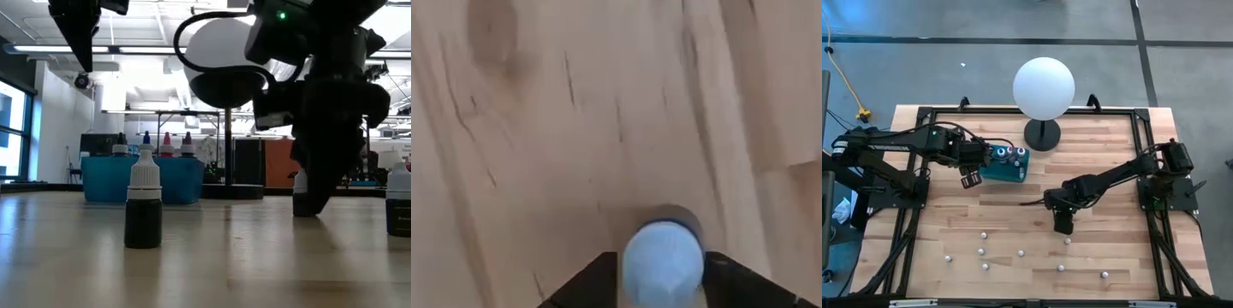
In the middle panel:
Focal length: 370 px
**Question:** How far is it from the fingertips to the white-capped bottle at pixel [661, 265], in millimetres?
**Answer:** 16 mm.

